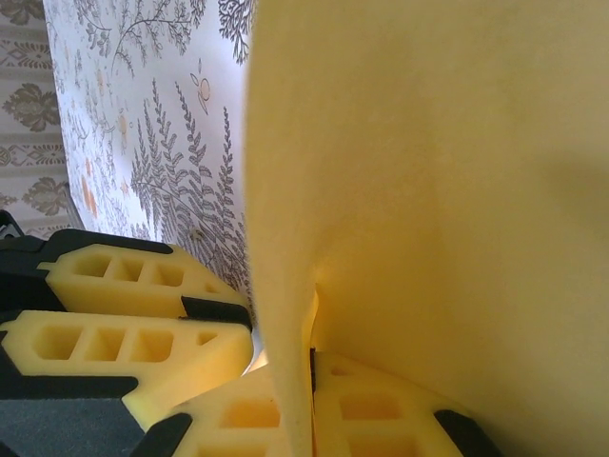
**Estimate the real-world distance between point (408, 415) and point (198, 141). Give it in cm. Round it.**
12 cm

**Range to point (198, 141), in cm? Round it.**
14 cm

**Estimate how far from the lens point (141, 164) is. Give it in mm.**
209 mm

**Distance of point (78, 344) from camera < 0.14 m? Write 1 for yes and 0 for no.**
1

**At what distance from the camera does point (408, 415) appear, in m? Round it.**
0.06 m

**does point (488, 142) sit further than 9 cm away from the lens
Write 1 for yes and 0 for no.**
0

